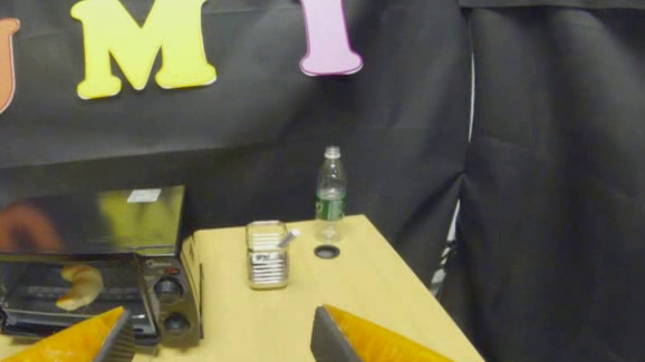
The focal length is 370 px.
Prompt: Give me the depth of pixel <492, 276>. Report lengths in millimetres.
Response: 1034

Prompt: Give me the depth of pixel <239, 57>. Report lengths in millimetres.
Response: 831

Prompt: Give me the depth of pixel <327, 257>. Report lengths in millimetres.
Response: 739

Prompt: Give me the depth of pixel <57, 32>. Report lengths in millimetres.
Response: 641

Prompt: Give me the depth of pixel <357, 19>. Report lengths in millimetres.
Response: 884

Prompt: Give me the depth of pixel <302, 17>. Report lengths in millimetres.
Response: 850

